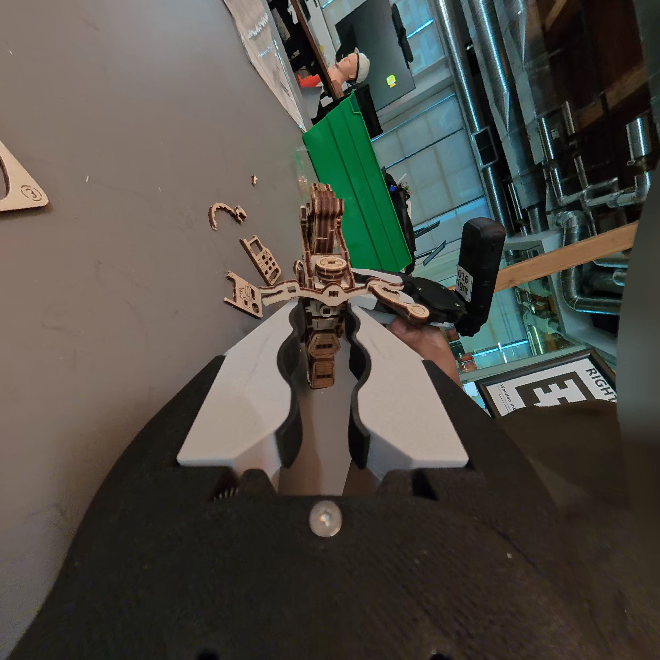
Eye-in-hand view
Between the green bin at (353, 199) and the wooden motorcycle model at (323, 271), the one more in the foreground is the wooden motorcycle model.
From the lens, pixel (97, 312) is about 3.7 inches away.
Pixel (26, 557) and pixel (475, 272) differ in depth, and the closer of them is pixel (26, 557).
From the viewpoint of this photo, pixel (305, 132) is 18.5 inches away.
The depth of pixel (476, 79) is 195.9 inches.
